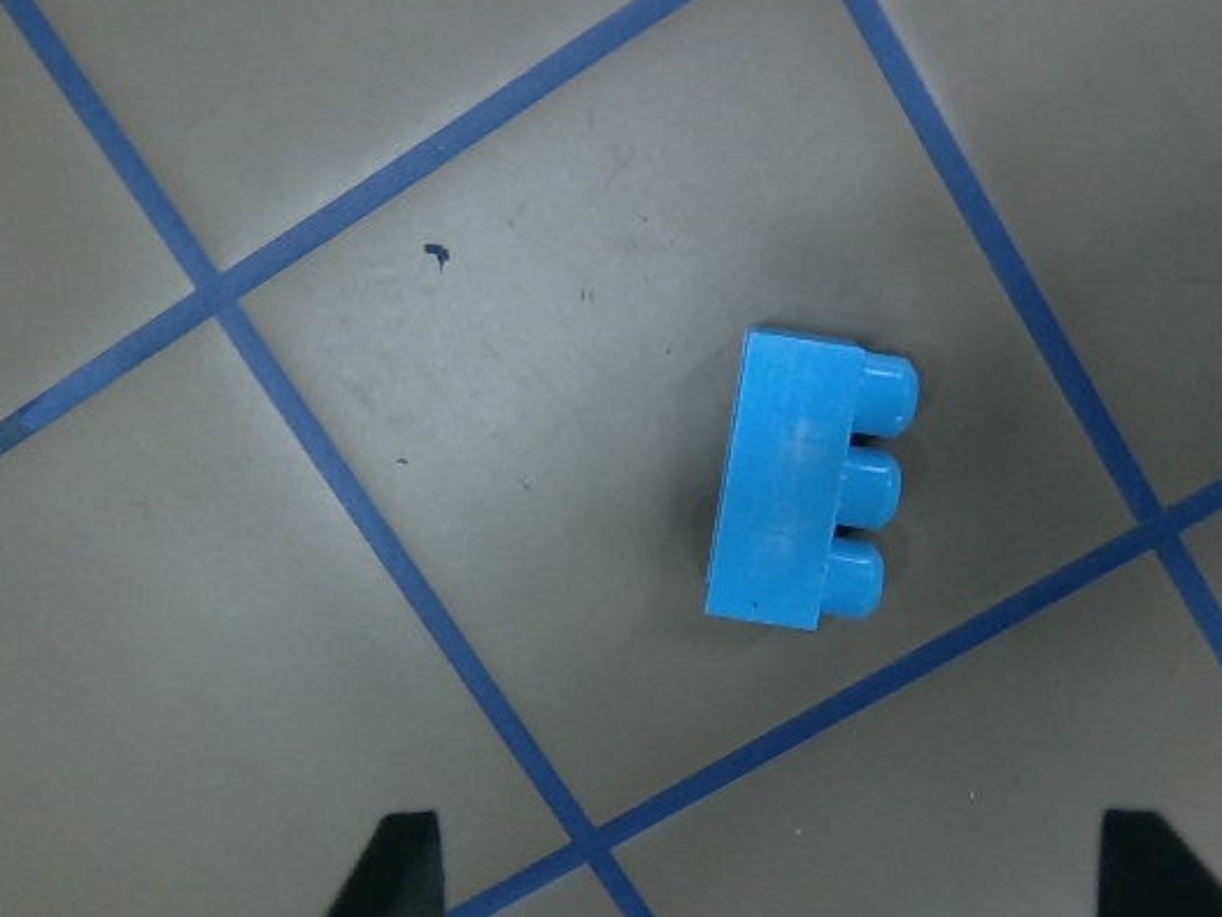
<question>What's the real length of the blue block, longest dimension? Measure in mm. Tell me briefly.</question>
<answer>It's about 96 mm long.</answer>
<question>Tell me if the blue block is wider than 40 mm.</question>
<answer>Yes</answer>
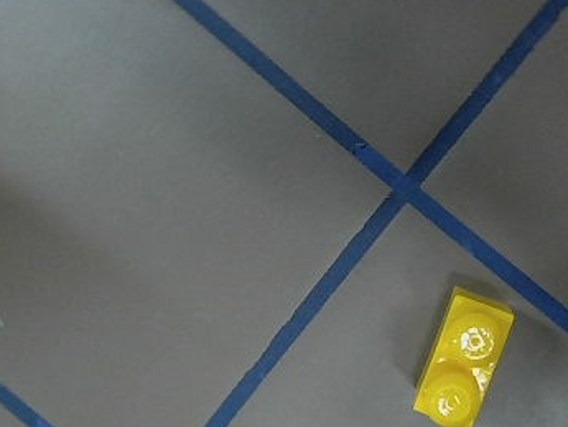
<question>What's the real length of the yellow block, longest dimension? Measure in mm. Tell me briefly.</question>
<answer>It's about 65 mm long.</answer>
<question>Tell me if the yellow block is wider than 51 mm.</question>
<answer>No</answer>
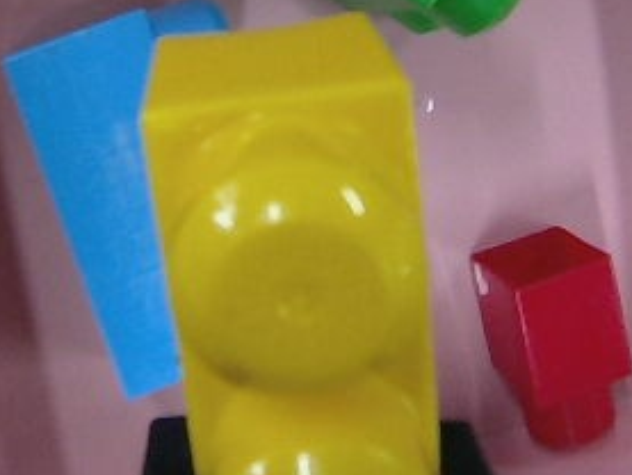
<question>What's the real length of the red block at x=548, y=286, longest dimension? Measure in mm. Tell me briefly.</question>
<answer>It's about 63 mm long.</answer>
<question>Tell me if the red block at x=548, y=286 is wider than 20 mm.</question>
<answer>Yes</answer>
